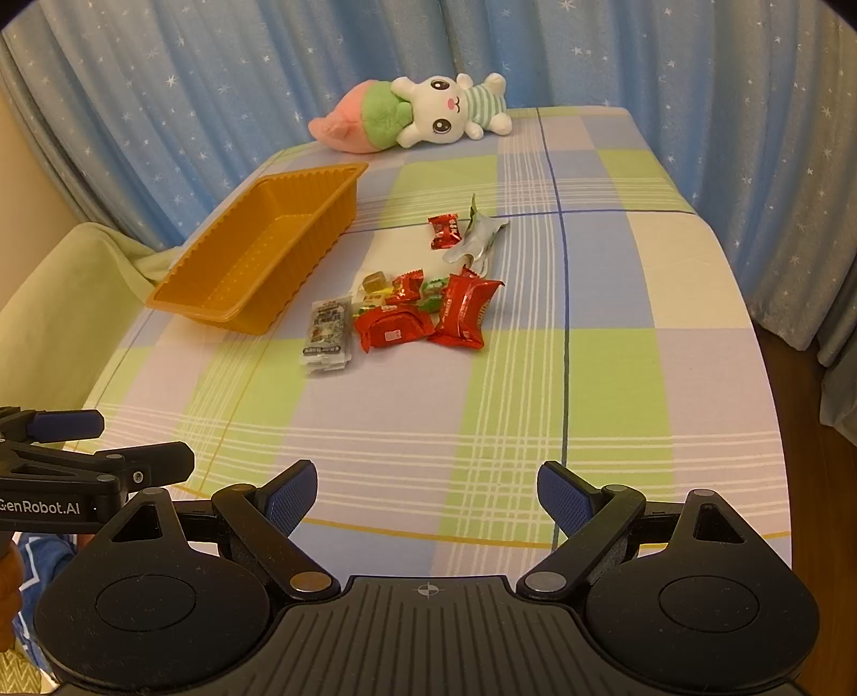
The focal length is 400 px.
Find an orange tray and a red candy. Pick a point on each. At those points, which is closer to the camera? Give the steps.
Orange tray: pixel (248, 264), depth: about 50.6 cm
Red candy: pixel (468, 295), depth: about 30.9 cm
Comparison: 30.9 < 50.6
Answer: red candy
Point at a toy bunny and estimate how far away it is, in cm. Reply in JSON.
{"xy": [448, 110], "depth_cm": 53.3}
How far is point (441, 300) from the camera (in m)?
0.326
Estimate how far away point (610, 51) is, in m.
0.517
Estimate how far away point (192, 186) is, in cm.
104.5
